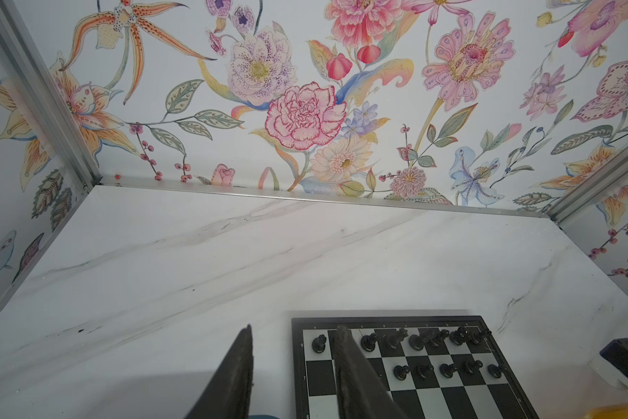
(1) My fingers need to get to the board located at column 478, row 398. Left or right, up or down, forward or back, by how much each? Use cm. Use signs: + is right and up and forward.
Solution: (24.4, -26.3, 10.9)
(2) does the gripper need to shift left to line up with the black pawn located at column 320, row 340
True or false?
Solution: False.
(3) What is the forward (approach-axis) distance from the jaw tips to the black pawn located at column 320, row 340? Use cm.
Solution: 14.6
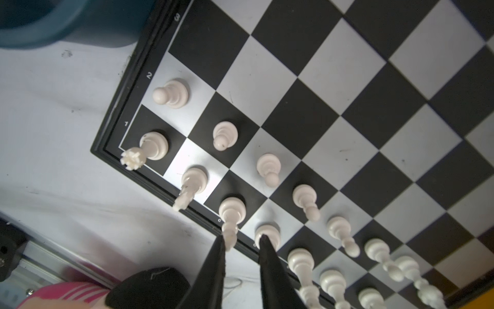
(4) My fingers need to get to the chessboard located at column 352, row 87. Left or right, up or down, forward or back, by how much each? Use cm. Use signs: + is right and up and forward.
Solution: (6.9, 7.1, 4.6)
